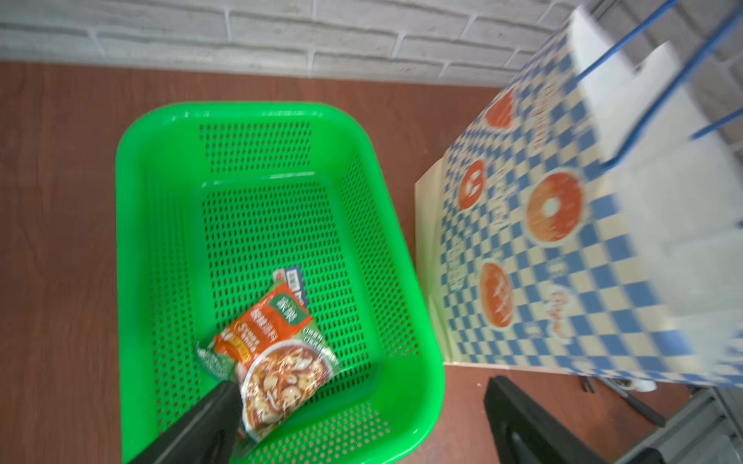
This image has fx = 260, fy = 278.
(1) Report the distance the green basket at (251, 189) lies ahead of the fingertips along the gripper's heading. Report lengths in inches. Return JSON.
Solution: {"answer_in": 11.5}
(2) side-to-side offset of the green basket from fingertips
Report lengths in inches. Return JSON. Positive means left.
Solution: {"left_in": 6.3}
